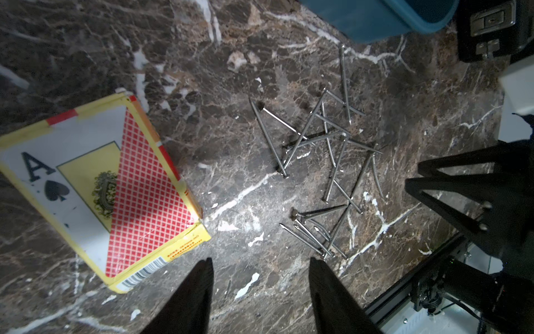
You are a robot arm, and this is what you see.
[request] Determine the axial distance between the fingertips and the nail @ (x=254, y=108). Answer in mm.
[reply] 99 millimetres or so.
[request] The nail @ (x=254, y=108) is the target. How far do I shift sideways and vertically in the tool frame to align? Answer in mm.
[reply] To center the nail @ (x=254, y=108) on the tool axis, the gripper moves 6 millimetres to the left and 54 millimetres up.
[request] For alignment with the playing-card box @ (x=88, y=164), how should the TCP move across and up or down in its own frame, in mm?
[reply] You'd move 96 millimetres to the left and 40 millimetres up.
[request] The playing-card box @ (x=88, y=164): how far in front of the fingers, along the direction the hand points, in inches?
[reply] Something like 1.2 inches.
